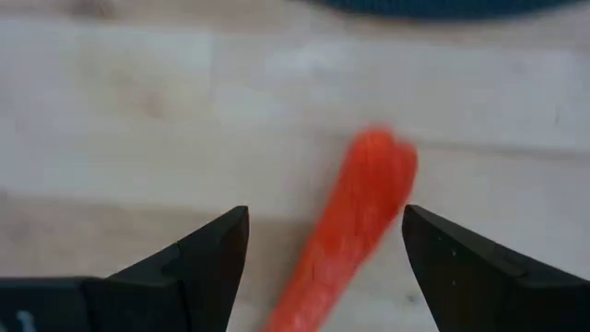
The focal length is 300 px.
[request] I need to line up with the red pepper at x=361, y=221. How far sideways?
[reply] Right by 0.018 m
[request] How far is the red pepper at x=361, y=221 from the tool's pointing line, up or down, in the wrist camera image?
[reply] Down by 0.014 m
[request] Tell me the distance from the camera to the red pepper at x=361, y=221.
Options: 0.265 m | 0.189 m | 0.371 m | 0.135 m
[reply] 0.135 m
